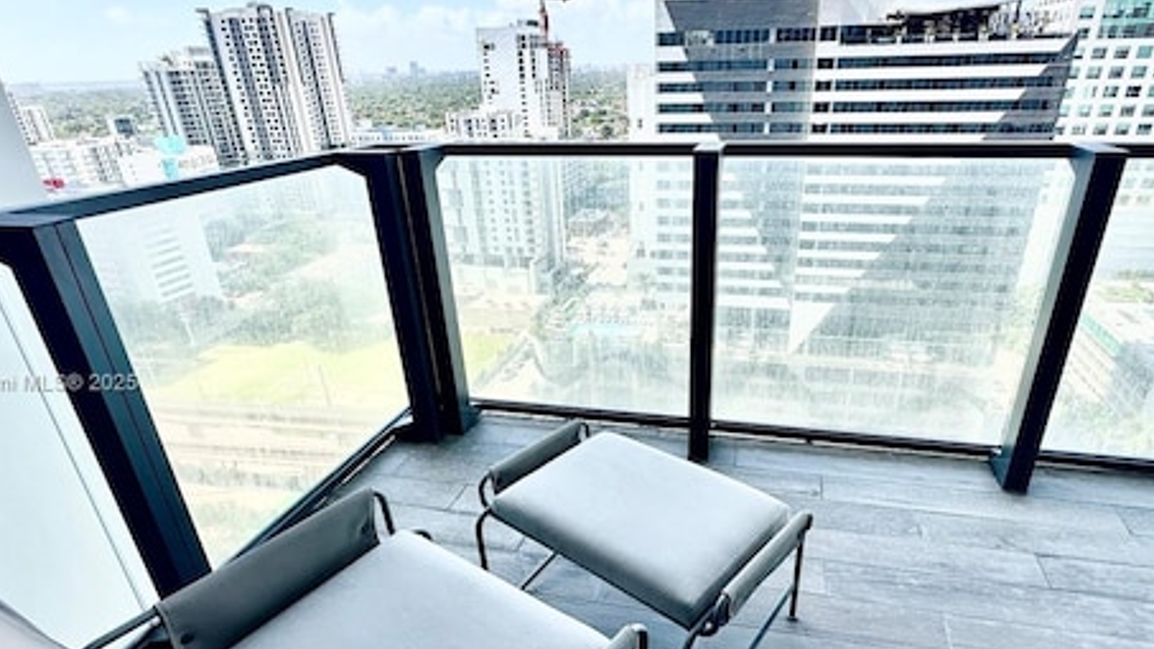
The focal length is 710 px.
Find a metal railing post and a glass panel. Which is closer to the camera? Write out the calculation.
Metal railing post: at (100, 385), depth ≈ 162.0 cm
Glass panel: at (253, 337), depth ≈ 214.6 cm
Compare the depths: 162.0 < 214.6
Closer: metal railing post
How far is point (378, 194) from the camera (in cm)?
245.5
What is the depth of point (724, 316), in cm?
257.0
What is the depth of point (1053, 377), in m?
2.328
